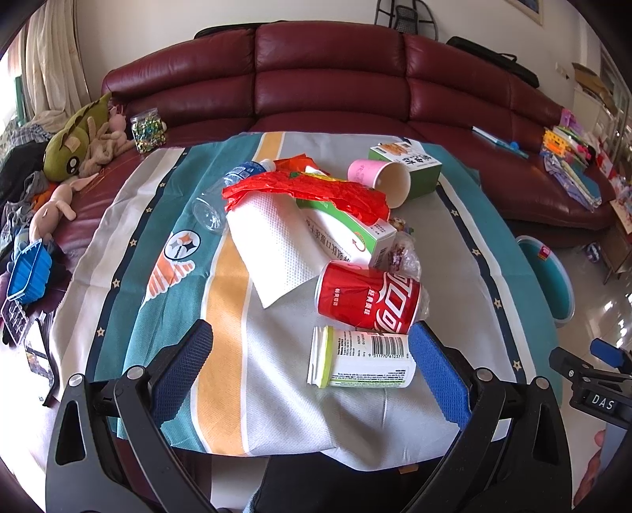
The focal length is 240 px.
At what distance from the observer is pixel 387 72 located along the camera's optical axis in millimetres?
847

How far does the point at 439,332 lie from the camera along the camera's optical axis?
23.1 cm

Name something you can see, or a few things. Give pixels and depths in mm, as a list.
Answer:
- cloth-covered table (130, 251): 345 mm
- white cup (360, 356): 174 mm
- red can (370, 298): 206 mm

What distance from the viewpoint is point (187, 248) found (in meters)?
0.313

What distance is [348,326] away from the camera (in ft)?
0.789

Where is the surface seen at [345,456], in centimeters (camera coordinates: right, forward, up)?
(3.1, 15.2, -17.0)

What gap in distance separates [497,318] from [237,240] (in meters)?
0.344

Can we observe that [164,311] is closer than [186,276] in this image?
Yes

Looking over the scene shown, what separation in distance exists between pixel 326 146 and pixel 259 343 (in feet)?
1.483

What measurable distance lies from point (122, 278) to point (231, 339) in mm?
246

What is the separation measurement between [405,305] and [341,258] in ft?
0.306

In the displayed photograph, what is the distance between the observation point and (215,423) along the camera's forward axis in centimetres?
17.4

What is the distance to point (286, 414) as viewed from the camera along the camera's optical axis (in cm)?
18.0

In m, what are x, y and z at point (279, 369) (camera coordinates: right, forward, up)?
(-0.027, 0.209, -0.106)

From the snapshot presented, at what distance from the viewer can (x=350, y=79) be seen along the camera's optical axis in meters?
0.847

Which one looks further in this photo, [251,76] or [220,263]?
[251,76]

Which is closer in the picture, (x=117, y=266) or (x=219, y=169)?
(x=117, y=266)

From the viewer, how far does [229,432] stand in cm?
17.0
